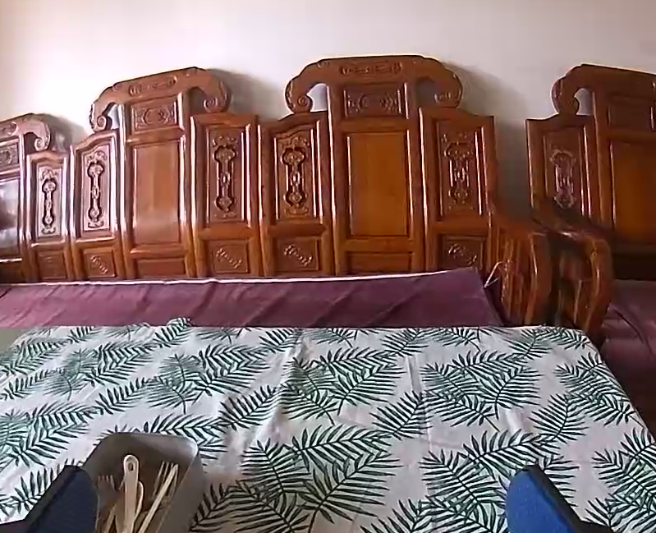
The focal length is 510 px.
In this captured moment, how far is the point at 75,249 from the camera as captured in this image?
163.8cm

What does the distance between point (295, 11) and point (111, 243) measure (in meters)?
0.975

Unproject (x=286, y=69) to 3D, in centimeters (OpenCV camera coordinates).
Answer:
(-12.1, -62.1, 150.2)

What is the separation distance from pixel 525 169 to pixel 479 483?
1.195 metres

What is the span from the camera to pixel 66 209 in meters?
1.638

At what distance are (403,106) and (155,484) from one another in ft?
4.099

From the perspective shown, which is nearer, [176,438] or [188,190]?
[176,438]

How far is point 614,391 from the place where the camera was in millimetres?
626

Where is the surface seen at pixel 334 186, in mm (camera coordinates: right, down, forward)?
(20, -238, 1488)

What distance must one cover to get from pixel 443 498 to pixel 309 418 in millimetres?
214

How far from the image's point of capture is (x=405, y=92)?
1425mm

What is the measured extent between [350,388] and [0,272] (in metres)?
1.673

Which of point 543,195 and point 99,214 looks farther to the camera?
point 99,214

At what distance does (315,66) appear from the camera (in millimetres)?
1451

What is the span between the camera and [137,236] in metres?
1.599

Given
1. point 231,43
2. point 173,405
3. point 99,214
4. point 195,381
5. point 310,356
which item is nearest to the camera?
point 173,405

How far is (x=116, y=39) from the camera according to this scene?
1.537 m

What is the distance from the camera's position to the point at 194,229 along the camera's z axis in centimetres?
156.3

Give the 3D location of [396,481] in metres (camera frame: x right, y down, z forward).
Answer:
(0.075, 0.226, 0.500)

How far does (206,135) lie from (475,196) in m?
0.839

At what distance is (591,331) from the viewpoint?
90.0cm

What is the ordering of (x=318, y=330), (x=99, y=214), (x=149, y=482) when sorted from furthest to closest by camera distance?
(x=99, y=214) → (x=318, y=330) → (x=149, y=482)
